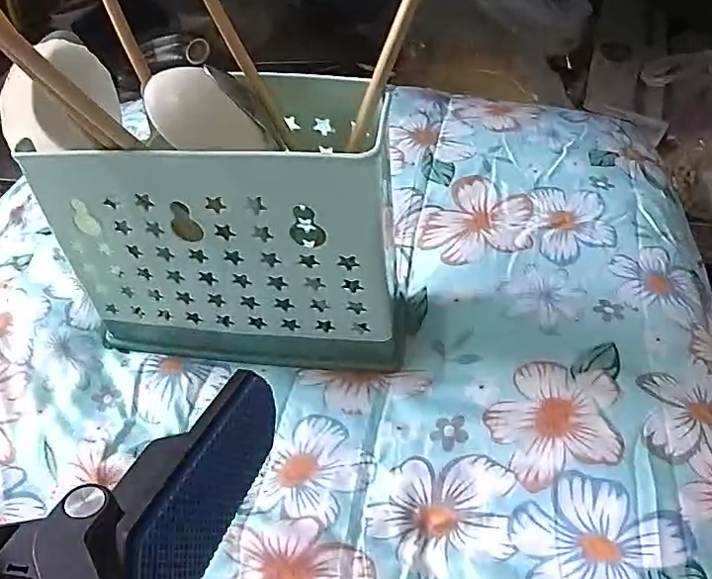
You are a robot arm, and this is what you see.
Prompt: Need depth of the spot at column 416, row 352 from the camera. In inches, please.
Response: 13.1 in.

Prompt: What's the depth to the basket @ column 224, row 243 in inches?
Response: 11.0 in.

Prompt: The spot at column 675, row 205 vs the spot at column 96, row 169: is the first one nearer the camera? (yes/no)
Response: No.

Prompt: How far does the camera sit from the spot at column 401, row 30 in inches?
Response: 9.5 in.

